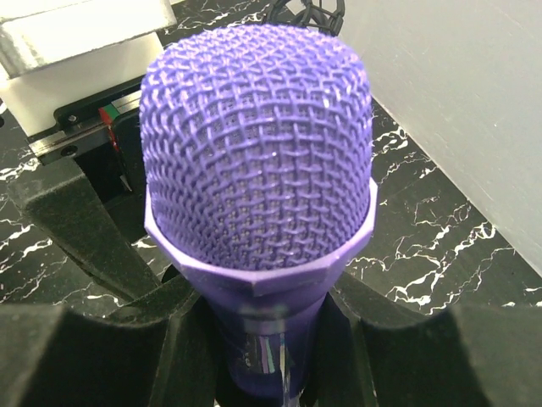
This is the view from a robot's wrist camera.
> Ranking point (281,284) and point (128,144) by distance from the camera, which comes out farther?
Point (128,144)
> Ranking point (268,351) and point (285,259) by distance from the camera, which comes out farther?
Point (268,351)
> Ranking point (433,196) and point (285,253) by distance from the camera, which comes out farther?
Point (433,196)
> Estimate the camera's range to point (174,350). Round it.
0.06 m
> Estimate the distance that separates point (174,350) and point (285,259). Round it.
0.03 m
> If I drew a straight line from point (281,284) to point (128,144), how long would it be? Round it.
0.10 m
